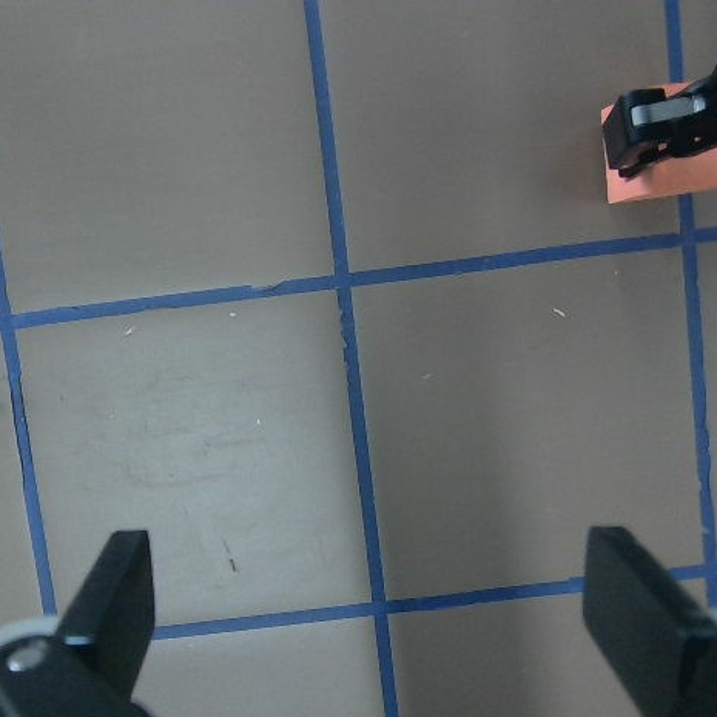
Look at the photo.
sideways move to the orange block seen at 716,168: 22.3 centimetres right
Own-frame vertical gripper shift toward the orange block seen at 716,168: Up
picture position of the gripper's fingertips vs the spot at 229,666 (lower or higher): Higher
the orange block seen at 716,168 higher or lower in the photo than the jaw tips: Higher
